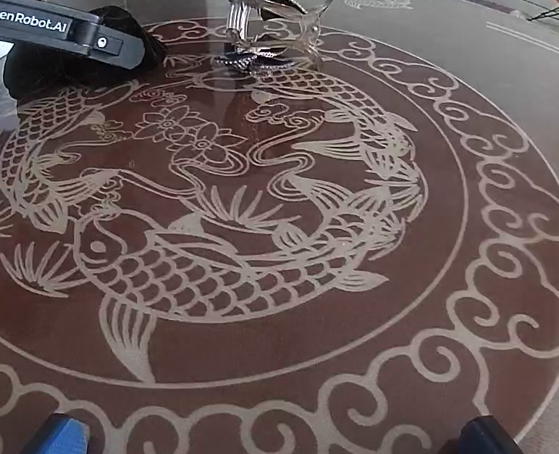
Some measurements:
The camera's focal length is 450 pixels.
Of the spot at (462, 347) and the spot at (490, 253), the lower depth value goes to the spot at (462, 347).
From the spot at (303, 132) to the spot at (358, 366) it is twelve centimetres.
Seen from the camera, of the spot at (303, 132) and the spot at (368, 39) the further one is the spot at (368, 39).
From the viewpoint of this photo, the spot at (358, 366) is twelve centimetres away.
The spot at (307, 292) and the spot at (490, 253) are seven centimetres apart.
By my estimate, the spot at (307, 292) is fourteen centimetres from the camera.
